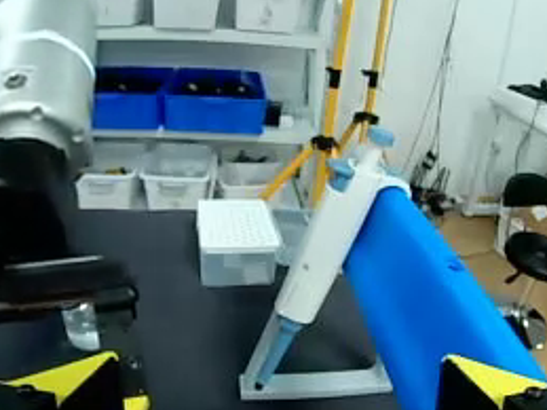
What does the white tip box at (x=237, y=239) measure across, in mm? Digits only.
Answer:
108
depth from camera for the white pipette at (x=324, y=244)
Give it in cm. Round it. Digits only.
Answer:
29
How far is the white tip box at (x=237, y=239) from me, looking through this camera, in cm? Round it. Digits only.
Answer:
58
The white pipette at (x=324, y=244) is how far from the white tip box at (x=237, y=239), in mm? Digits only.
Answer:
310
